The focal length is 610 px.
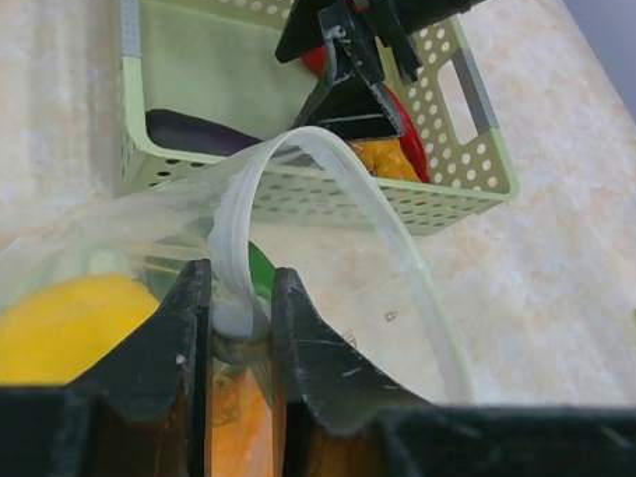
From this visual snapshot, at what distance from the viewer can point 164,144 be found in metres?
0.36

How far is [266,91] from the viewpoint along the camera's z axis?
1.604 feet

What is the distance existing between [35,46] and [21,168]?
10.0 cm

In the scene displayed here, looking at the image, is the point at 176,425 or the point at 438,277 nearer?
the point at 176,425

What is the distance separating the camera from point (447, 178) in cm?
51.4

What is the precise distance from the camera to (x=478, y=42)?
700 millimetres

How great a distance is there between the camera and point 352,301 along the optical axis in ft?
1.47

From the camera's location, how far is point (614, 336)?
23.25 inches

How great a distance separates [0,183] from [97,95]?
0.10 m

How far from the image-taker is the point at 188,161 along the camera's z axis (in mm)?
327

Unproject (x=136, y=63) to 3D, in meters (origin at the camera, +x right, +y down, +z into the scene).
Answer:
(-0.104, -0.099, 0.329)

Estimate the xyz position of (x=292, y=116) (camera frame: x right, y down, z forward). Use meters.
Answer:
(-0.022, -0.100, 0.492)

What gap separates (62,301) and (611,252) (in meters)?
0.60

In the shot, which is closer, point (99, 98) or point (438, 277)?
point (99, 98)

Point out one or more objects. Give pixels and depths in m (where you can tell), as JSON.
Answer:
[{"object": "yellow lemon", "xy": [45, 330], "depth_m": 0.178}, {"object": "whitish zipper strip", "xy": [338, 169]}]

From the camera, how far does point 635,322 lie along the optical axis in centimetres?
61.8

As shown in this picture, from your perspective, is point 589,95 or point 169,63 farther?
point 589,95

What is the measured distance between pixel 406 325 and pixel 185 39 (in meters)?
0.28
